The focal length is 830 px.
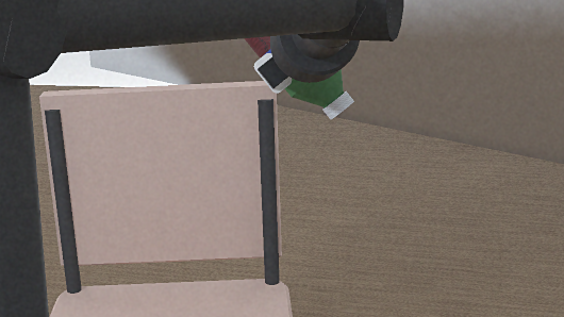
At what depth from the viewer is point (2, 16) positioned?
1.123 ft

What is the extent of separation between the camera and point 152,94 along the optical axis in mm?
1452

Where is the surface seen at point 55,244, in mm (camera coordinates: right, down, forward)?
(-794, 302, 2871)

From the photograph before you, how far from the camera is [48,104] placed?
144.7 cm

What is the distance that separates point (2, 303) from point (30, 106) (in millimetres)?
94

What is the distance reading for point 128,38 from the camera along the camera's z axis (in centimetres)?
42.4

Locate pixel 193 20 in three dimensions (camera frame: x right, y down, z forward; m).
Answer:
(-0.048, -0.075, 0.450)

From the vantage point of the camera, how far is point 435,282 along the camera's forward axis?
8.359ft

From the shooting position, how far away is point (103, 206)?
4.975 feet

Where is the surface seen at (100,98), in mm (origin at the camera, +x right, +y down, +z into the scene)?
(-321, -107, 1449)

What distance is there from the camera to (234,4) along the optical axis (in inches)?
18.50

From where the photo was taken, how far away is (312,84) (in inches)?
31.93

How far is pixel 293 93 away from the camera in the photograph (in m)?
0.824
